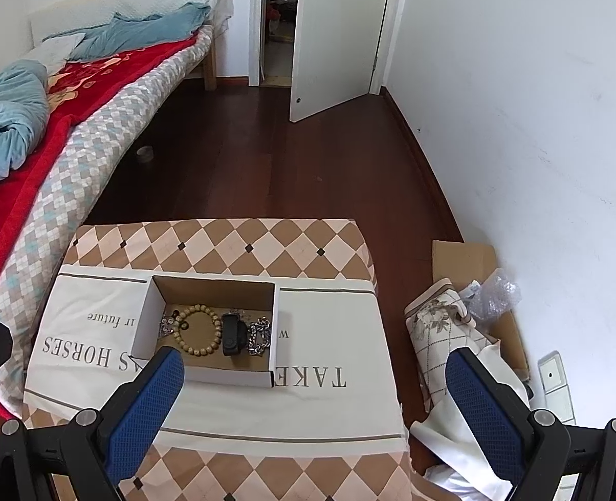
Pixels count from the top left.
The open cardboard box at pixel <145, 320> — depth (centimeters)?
About 36.8cm from the camera.
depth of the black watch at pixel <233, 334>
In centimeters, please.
Depth: 37.2cm.
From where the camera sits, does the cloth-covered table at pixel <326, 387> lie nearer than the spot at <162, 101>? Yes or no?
yes
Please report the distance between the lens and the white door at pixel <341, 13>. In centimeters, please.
It's about 134.1cm away.
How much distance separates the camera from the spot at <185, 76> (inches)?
Approximately 49.1in.
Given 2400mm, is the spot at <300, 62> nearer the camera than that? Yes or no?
yes
